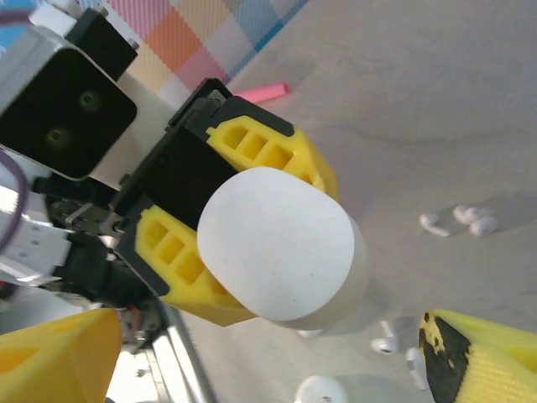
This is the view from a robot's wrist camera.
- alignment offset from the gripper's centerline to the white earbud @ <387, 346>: 11.0cm to the right, 17.7cm down.
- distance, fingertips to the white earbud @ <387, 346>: 25.3cm.
